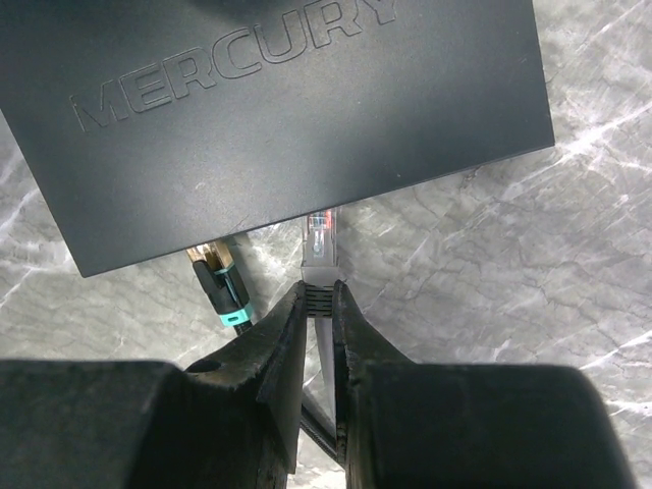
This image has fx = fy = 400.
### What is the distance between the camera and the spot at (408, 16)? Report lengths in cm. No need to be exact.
11

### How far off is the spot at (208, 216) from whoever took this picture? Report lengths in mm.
128

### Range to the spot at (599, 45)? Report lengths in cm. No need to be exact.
12

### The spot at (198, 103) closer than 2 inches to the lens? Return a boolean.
false

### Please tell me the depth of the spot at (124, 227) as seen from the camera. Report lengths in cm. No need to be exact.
13

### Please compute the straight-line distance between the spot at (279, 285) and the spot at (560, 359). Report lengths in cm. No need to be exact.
11

